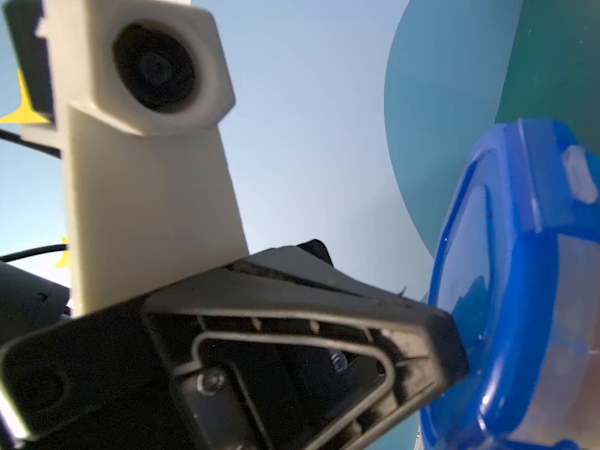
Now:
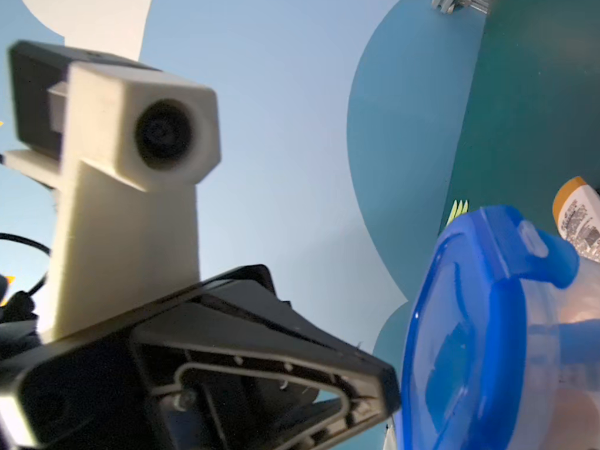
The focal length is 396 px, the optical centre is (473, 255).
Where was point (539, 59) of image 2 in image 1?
[583, 25]
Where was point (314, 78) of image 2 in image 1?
[351, 51]
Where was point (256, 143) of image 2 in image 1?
[297, 120]
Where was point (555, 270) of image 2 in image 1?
moved
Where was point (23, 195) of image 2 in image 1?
hidden
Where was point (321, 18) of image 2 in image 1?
out of view
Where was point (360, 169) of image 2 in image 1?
[397, 144]
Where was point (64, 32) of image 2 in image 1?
out of view
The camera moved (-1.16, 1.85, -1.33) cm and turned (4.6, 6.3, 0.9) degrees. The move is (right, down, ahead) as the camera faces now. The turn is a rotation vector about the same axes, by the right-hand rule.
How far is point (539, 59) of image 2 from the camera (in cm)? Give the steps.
Same point in image 1: (583, 25)
Lens distortion: small, but non-square pixels can throw off triangulation
Estimated depth ≈ 45.4 cm
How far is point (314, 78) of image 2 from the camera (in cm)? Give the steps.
Same point in image 1: (351, 51)
Lens distortion: small, but non-square pixels can throw off triangulation
Estimated depth ≈ 67.5 cm
